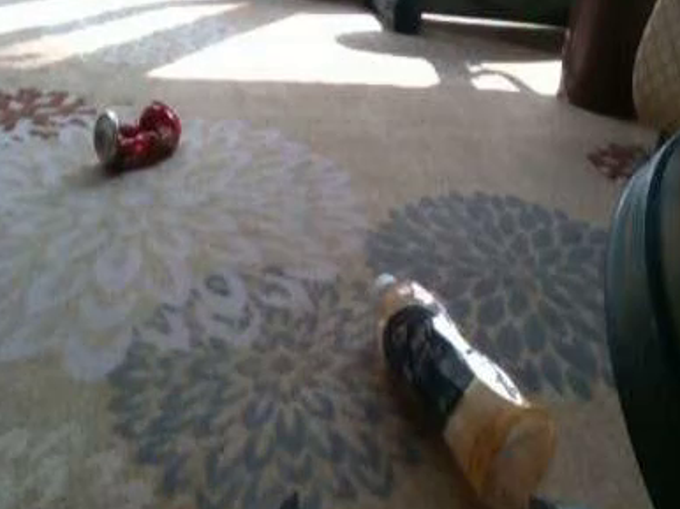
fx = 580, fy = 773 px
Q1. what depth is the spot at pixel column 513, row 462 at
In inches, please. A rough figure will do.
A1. From where the picture was taken, the spot at pixel column 513, row 462 is about 15in away.

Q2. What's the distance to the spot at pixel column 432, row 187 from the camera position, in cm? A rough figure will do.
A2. The spot at pixel column 432, row 187 is at a depth of 82cm.

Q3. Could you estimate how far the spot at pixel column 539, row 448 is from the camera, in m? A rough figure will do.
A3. From the viewpoint of this photo, the spot at pixel column 539, row 448 is 0.38m away.

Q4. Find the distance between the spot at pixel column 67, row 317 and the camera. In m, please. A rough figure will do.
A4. The camera sees the spot at pixel column 67, row 317 at a depth of 0.54m.

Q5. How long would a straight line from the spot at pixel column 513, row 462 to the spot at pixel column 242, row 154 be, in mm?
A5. The estimated distance from the spot at pixel column 242, row 154 to the spot at pixel column 513, row 462 is 598mm.

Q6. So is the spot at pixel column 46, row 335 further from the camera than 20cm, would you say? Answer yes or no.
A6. Yes

